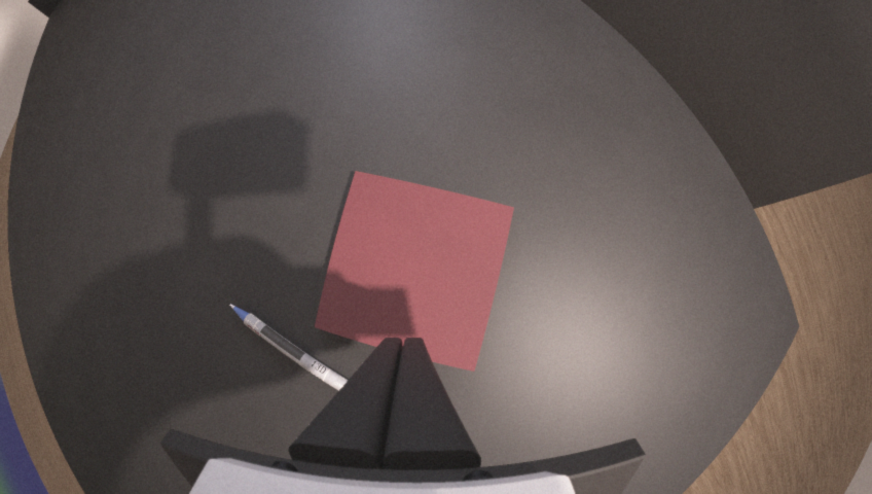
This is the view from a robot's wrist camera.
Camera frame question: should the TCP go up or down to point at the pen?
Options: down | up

down

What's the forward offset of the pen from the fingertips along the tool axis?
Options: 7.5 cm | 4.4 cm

4.4 cm

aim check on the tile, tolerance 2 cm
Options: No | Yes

Yes

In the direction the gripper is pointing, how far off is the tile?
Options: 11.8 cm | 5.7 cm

5.7 cm

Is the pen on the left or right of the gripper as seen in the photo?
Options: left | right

left

